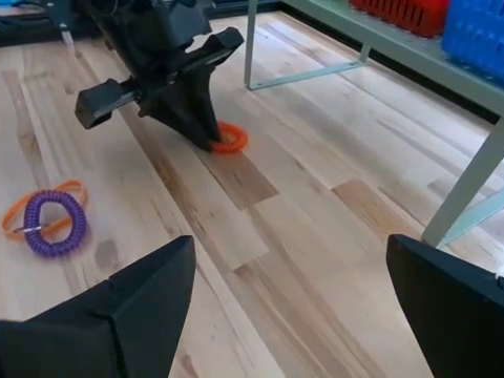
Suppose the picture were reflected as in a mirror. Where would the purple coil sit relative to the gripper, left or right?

Right

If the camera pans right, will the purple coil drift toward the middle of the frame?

No

